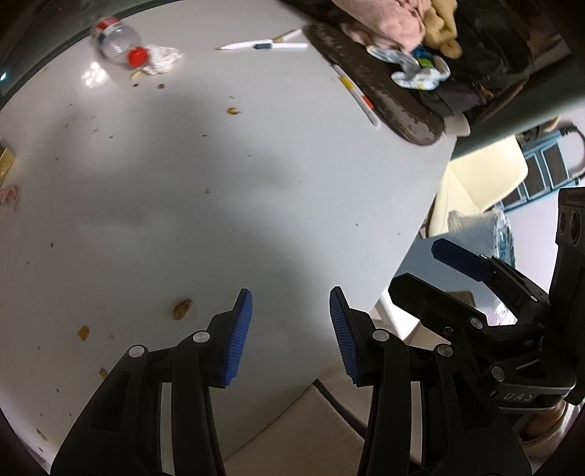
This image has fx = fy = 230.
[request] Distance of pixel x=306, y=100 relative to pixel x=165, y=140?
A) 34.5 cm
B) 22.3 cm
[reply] B
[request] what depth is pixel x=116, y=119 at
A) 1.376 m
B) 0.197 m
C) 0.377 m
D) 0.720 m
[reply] B
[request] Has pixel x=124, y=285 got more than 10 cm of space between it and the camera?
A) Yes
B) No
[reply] A
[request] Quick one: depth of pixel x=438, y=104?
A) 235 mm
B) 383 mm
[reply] B
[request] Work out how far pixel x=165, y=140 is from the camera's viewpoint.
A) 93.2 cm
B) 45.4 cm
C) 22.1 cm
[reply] C
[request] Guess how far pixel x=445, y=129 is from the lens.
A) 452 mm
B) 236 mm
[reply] A
